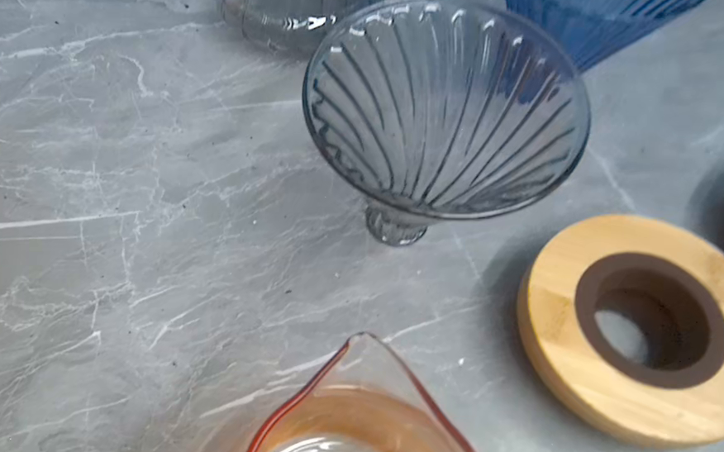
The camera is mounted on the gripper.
Quick one: depth of the point at (545, 182) (cm)? Answer: Maybe 23.1 cm.
Need depth of the point at (62, 265) from the camera. In cm, please. Answer: That's 26.7 cm.
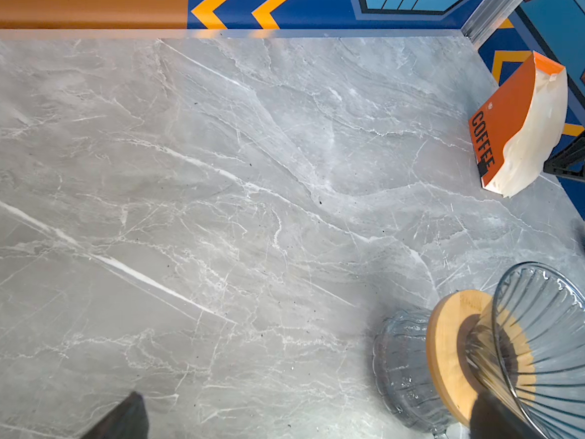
Quick one: depth of the point at (157, 298) (cm)? Answer: Maybe 29.9 cm.
Need depth of the point at (86, 166) from the camera. In cm, please. Answer: That's 32.3 cm.
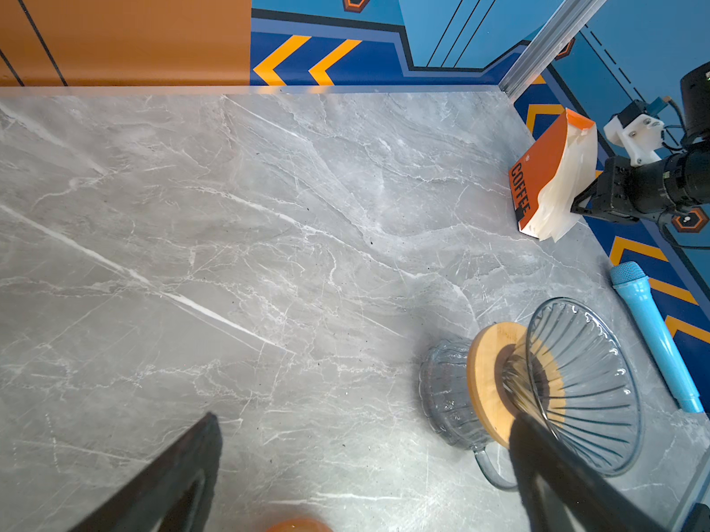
Quick one: depth of the point at (222, 503) (cm)? Answer: Maybe 25.0 cm.
Need depth of the point at (119, 52) from the camera. In cm, please. Answer: That's 34.4 cm.
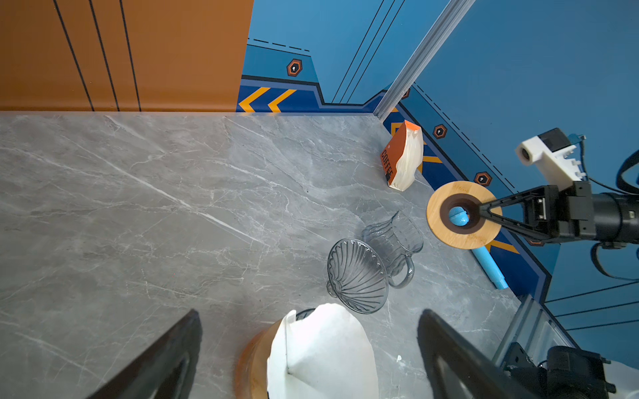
Quick one: depth of the point at (424, 75) (cm)? Answer: Maybe 78.0 cm.
Need depth of the point at (350, 34) from the camera. In cm, please. Answer: That's 58.1 cm.
